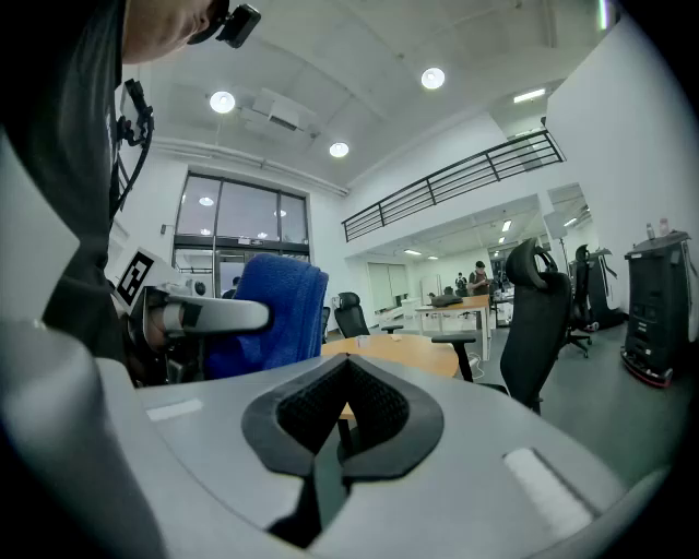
Operator: Of point (245, 332) and point (301, 177), which sits deeper in the scene?
Robot: point (301, 177)
Operator: Of point (472, 284) and point (335, 162), which sits deeper in the scene?
Robot: point (335, 162)
Operator: Of point (246, 352) and point (351, 252), which sits deeper in the scene?
Robot: point (351, 252)
Operator: Can you tell how far point (406, 209) is from the camera?
Robot: about 4.03 m
